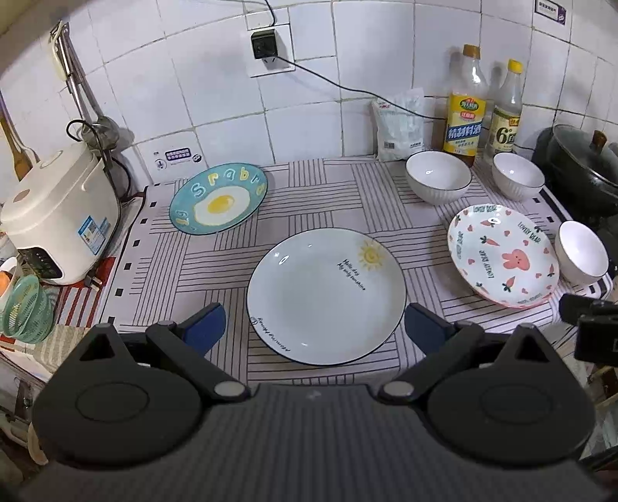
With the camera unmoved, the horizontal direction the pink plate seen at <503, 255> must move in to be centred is left.
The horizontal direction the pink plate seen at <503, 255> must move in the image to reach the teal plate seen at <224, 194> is left.
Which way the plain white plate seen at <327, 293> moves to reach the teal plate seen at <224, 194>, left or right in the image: left.
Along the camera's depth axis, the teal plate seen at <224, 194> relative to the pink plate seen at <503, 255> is farther.
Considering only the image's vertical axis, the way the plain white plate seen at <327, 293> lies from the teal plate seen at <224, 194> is down.
